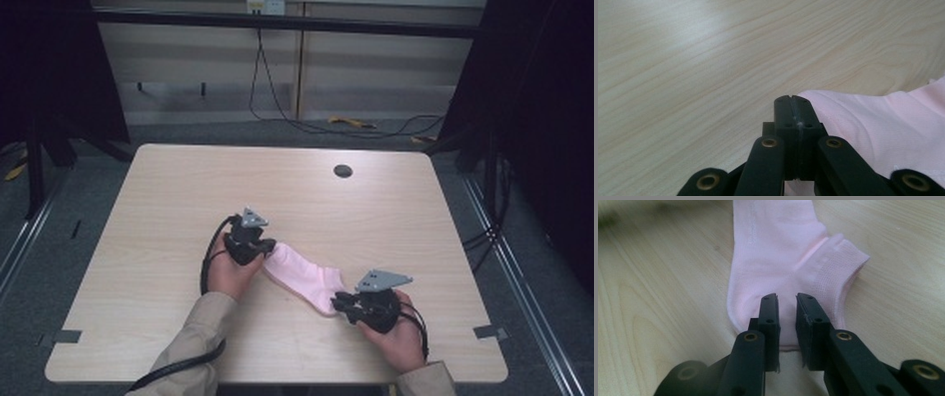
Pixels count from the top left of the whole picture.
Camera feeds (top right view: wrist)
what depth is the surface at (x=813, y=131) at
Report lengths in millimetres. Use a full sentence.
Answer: The depth of the surface at (x=813, y=131) is 77 millimetres.
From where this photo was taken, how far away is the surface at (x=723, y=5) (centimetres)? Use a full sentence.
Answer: Looking through the camera, the surface at (x=723, y=5) is about 20.7 centimetres away.
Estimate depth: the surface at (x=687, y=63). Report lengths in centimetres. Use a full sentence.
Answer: The camera is separated from the surface at (x=687, y=63) by 16.3 centimetres.
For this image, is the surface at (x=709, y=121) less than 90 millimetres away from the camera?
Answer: no
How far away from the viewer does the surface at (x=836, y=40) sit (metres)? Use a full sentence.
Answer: The surface at (x=836, y=40) has a depth from the camera of 0.190 metres.
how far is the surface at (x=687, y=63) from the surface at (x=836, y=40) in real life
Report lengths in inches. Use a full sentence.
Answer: The surface at (x=687, y=63) lies at a distance from the surface at (x=836, y=40) of about 5.5 inches.
